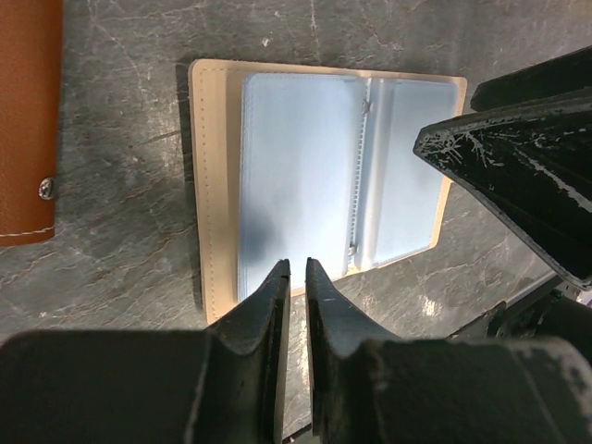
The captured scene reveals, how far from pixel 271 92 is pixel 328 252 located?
0.265ft

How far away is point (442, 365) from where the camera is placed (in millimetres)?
31

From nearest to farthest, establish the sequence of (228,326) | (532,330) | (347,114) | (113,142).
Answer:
(228,326) < (113,142) < (347,114) < (532,330)

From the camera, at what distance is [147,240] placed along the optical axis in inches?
5.23

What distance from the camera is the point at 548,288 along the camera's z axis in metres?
0.39

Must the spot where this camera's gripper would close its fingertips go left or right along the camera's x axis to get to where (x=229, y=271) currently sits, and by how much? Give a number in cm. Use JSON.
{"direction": "left", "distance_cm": 2.8}

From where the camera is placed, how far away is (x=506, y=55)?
22.1 centimetres

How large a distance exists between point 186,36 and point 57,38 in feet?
0.12

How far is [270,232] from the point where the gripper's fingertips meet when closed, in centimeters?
1.9

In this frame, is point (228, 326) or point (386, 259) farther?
point (386, 259)

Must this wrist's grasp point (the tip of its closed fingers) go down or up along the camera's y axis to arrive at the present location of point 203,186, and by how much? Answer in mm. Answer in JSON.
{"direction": "up", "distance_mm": 33}

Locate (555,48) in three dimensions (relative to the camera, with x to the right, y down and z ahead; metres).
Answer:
(0.177, -0.122, 0.250)

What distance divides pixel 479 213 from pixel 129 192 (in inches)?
9.29

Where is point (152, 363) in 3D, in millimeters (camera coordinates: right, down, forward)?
(-13, 12, 32)

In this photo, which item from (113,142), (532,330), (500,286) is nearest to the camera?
(113,142)

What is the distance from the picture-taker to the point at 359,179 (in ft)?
0.56

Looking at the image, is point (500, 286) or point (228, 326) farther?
point (500, 286)

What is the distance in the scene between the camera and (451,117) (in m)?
0.20

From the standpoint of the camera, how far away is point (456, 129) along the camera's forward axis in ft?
0.44

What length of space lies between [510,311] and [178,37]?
0.37 m

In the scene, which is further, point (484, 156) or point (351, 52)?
point (351, 52)

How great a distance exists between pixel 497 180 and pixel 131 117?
13.0 centimetres

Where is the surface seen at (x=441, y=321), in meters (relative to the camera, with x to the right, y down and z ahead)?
(0.111, 0.078, 0.287)

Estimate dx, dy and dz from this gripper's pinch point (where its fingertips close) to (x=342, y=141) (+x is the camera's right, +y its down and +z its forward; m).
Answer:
(0.020, -0.055, 0.008)

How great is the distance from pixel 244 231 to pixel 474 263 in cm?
21.6

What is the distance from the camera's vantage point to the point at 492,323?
0.34m

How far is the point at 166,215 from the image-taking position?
0.13 meters
